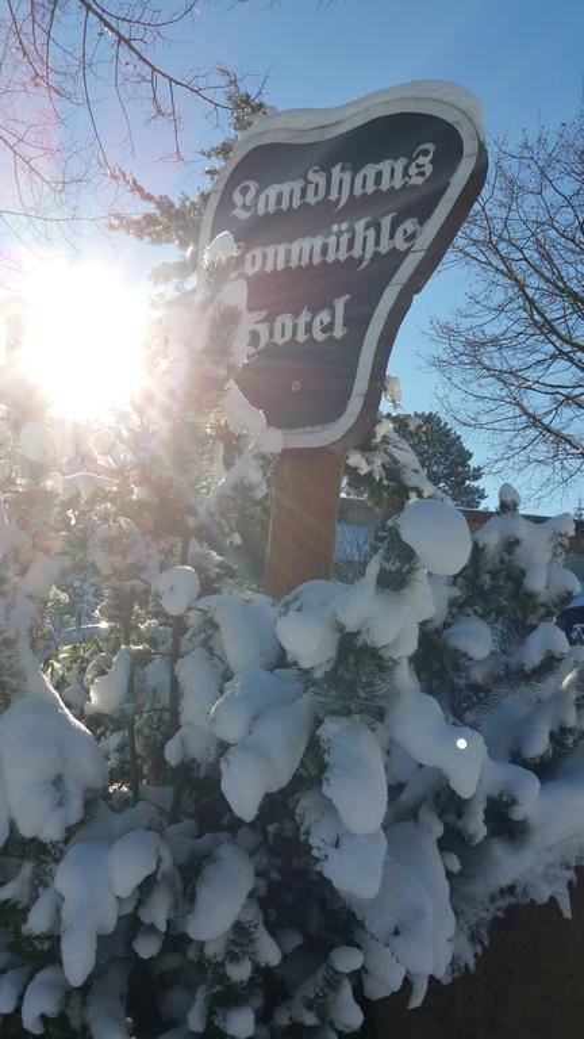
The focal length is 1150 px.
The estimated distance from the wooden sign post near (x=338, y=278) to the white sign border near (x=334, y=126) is 1.5 feet.
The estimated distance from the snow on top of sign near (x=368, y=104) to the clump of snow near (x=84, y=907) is 7.6 feet.
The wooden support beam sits 10.7 feet from the camera.
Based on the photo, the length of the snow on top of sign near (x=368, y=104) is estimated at 2.1 feet.
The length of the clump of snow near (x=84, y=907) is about 0.8 feet.
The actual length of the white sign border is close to 3.3 feet.
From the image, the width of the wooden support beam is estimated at 0.6 feet.
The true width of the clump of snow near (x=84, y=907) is 0.3 feet.
